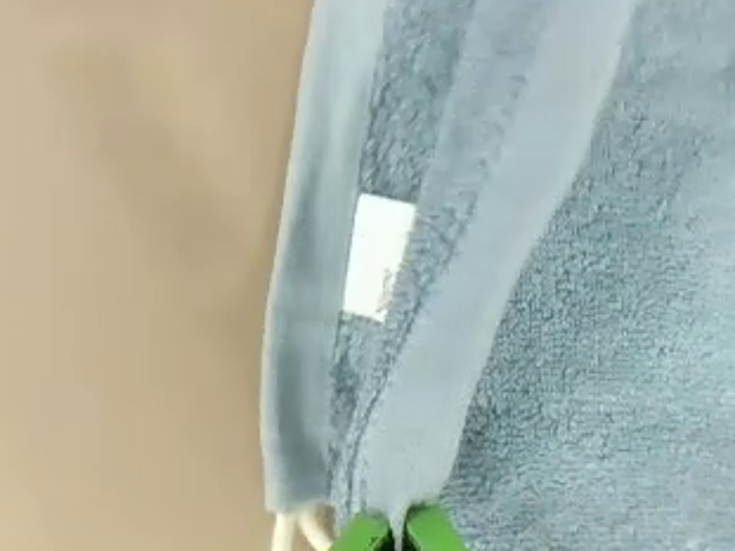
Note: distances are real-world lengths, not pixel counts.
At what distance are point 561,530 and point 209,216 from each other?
4.87 inches

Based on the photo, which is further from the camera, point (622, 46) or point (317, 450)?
point (317, 450)

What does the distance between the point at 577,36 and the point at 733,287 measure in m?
0.07

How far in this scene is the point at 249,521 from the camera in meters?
0.23

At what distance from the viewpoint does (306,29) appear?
20.8 centimetres

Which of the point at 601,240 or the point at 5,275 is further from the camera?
the point at 5,275

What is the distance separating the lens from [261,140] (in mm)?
214

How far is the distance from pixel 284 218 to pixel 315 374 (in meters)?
0.04

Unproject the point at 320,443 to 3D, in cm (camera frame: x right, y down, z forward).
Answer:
(-1.3, 4.4, 22.2)

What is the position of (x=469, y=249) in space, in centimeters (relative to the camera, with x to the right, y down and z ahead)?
(2.4, -0.6, 20.3)

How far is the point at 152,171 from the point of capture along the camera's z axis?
218mm

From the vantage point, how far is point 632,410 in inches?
8.37

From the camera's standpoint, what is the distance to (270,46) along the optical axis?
0.689 feet

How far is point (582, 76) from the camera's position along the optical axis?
0.20 metres

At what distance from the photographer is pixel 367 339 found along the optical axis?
0.22m

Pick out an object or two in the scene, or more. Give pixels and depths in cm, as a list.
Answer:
- small white label (372,261): 21.4 cm

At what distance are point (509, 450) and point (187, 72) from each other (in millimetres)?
126
